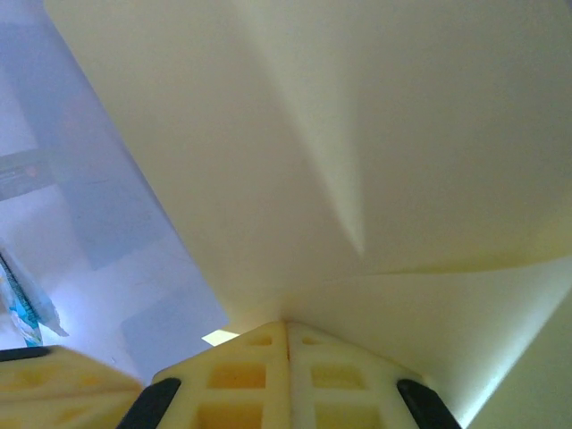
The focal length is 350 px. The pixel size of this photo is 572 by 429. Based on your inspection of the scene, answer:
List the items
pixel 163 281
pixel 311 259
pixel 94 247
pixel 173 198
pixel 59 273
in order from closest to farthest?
1. pixel 311 259
2. pixel 173 198
3. pixel 163 281
4. pixel 94 247
5. pixel 59 273

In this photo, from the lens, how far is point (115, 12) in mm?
86

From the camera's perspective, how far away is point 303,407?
0.06 meters

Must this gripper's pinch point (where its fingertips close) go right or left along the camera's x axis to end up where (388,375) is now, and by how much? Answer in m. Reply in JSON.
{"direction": "right", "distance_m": 0.018}

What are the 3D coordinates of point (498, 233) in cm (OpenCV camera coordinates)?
(3.1, 0.3, 5.0)

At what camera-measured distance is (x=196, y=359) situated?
0.234 ft

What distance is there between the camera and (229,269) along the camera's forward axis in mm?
100

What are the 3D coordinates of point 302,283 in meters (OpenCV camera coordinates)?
(0.004, 0.016, 0.082)

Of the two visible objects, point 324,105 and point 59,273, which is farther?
point 59,273

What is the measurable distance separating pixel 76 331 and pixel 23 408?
0.877 ft

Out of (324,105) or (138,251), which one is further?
(138,251)

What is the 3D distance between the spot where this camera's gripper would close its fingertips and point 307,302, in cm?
1.7

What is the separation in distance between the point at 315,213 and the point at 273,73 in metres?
0.03

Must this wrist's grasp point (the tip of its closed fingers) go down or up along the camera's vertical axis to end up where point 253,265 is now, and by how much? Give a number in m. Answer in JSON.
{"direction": "up", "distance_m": 0.020}

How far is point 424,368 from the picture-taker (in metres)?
0.07

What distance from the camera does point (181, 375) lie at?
6.5cm

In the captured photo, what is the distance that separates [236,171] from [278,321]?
40 mm

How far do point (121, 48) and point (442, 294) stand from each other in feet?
0.31

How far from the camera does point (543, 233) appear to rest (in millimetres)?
47

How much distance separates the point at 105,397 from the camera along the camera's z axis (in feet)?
0.25

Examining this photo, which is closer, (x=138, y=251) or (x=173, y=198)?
(x=173, y=198)

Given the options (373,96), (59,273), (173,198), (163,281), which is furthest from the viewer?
(59,273)

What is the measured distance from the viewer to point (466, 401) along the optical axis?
66 millimetres

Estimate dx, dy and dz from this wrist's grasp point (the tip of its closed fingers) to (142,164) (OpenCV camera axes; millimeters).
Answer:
(-45, -49, 13)

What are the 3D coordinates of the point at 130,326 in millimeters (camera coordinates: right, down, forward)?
(-83, 60, 188)
